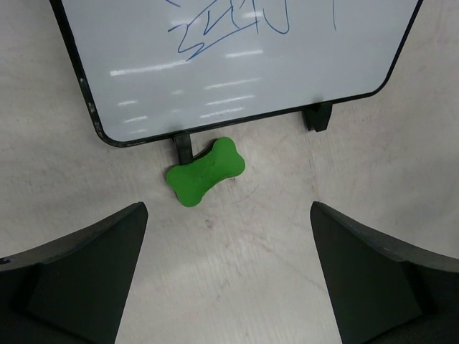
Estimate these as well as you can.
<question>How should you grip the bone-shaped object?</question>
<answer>Across its narrow middle, gently</answer>
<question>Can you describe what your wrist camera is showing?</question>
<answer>A bone-shaped item lies on a pale surface beside a board with pen scribbles on it, with two dark gripper fingers at the lower edges.</answer>
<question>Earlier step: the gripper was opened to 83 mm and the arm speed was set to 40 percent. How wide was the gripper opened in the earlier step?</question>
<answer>83 mm</answer>
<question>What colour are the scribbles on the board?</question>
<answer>Blue</answer>
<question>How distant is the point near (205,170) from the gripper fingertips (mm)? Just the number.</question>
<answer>111</answer>
